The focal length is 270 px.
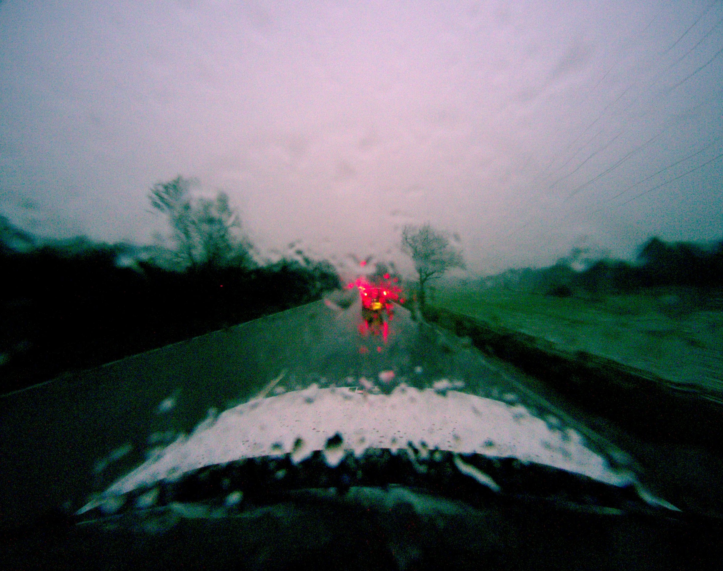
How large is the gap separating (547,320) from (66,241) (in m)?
39.0

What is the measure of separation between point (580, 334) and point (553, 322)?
720cm

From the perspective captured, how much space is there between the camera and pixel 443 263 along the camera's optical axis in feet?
106

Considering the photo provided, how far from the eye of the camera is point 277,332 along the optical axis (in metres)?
9.10

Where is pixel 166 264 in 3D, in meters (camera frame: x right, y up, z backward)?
(-11.07, 1.08, -15.00)

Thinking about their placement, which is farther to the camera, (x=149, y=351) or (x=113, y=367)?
(x=149, y=351)

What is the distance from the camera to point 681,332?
23.5 metres

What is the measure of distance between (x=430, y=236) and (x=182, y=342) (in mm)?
29867

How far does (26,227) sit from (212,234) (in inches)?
730

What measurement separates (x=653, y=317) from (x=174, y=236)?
5282 cm

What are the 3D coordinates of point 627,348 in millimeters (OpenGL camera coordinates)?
(16850, -4150, -17495)

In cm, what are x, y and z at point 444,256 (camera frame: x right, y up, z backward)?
(919, 317, -3188)

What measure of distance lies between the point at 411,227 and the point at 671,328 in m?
27.2

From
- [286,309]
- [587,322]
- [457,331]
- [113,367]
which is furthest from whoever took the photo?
[587,322]

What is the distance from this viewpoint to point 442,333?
8.58 metres

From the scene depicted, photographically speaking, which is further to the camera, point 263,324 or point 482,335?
point 263,324

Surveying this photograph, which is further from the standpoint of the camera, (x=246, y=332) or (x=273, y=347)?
(x=246, y=332)

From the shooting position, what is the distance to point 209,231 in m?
26.2

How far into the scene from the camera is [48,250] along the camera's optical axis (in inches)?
401

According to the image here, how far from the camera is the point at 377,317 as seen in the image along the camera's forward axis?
15.5 meters

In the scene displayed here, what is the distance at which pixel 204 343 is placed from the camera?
7584 mm

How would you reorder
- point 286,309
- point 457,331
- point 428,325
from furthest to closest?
1. point 286,309
2. point 428,325
3. point 457,331

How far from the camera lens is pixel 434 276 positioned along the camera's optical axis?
3192 centimetres
